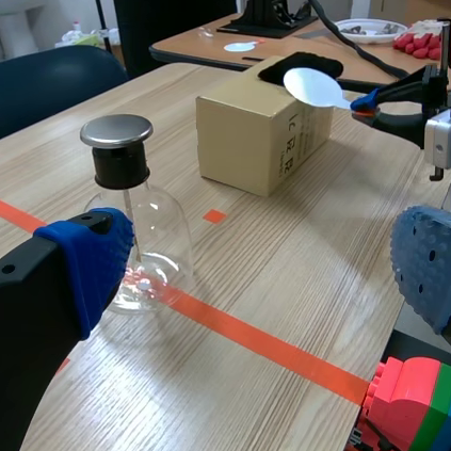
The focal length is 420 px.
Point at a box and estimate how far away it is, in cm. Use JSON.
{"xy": [258, 133], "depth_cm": 44.0}
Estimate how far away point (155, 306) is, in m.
0.355
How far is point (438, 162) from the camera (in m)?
0.361
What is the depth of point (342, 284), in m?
0.372
